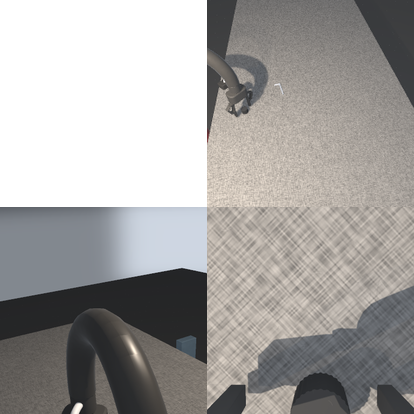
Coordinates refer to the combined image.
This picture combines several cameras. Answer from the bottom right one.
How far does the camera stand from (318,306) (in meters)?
0.14

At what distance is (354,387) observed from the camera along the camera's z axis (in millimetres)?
143

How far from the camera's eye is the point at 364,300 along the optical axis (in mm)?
138

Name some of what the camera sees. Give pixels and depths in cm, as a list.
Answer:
- cap (320,407): 12.1 cm

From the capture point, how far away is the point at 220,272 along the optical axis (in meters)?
0.14

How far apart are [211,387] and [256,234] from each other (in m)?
0.10

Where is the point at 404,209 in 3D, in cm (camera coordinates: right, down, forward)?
(5.1, -5.5, 13.3)

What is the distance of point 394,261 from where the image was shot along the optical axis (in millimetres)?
136

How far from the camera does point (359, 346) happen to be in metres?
0.14

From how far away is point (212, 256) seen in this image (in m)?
0.14

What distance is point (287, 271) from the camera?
5.46 inches

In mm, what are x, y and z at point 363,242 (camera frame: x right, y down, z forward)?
(30, -38, 136)

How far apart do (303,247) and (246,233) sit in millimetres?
33
